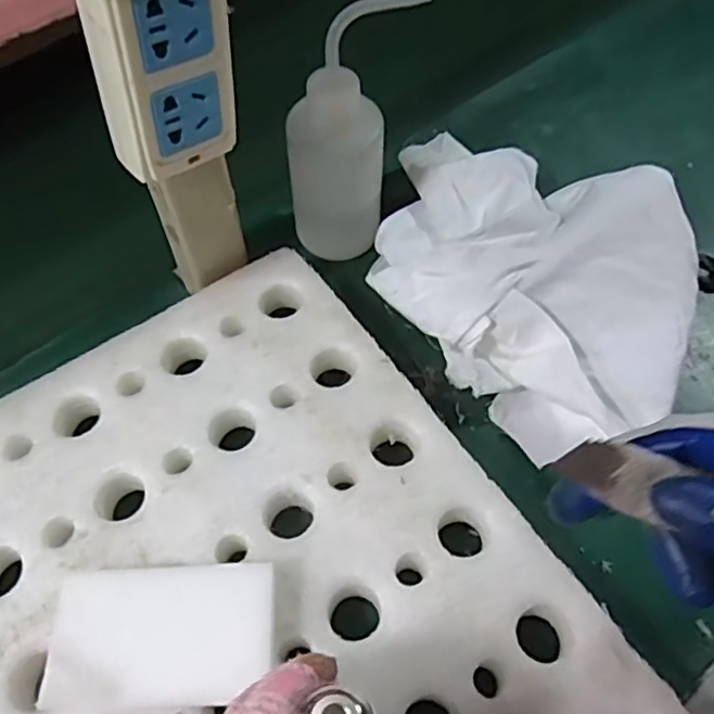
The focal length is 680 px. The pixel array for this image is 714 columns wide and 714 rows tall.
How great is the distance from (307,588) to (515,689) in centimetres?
10.9

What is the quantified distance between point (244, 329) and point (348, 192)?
0.369ft

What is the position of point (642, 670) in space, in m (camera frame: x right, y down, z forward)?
(0.134, 0.147, 0.324)

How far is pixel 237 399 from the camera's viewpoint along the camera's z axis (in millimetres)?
403

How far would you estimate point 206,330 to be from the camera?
0.430 metres

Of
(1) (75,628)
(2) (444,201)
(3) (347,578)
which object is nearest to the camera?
(1) (75,628)

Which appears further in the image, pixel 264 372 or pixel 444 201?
pixel 444 201

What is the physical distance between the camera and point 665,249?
1.429 feet

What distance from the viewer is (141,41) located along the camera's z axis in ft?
0.885

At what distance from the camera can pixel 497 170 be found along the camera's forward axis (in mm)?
475

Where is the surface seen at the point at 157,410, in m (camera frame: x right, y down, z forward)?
(-0.117, 0.031, 0.400)

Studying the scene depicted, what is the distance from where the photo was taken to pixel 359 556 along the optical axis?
35.3cm

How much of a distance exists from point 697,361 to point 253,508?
30.1 cm

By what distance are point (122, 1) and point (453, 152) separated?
0.305 m

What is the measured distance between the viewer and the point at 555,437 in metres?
0.418

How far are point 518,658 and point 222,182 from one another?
30.2 cm

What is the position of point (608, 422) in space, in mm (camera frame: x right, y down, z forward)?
(142, 37, 390)

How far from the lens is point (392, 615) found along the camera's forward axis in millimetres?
340

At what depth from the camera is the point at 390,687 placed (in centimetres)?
32.7

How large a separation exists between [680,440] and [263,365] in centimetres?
24.1

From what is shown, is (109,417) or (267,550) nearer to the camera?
(267,550)

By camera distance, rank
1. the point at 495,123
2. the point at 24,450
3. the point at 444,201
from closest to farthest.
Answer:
the point at 24,450, the point at 444,201, the point at 495,123

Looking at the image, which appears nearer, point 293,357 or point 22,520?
point 22,520
